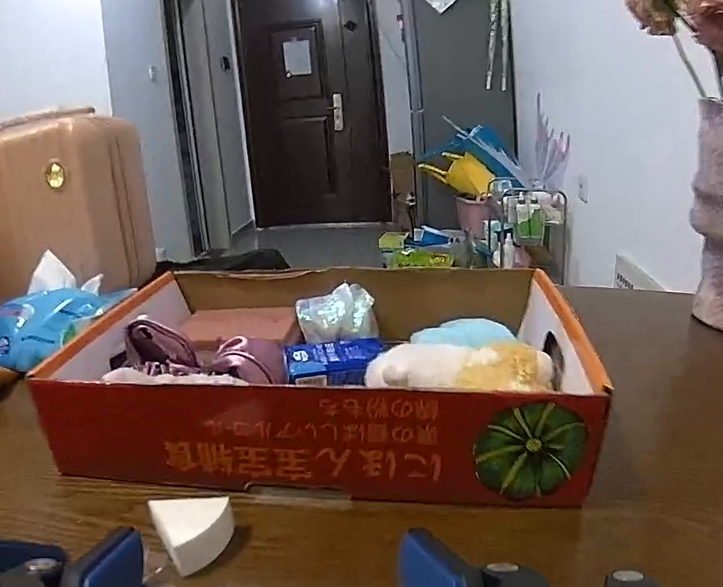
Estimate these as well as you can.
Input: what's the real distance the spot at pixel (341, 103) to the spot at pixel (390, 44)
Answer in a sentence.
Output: It comes to 0.7 m.
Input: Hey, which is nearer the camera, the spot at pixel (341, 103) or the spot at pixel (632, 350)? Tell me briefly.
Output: Looks like the spot at pixel (632, 350).
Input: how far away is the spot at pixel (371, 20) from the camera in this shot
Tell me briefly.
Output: Close to 4.4 m.
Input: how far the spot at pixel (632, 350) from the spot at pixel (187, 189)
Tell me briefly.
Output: Somewhere around 3.6 m.
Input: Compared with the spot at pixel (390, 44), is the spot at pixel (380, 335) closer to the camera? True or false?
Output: true
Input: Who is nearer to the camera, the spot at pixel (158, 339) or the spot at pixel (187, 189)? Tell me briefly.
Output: Closer: the spot at pixel (158, 339)
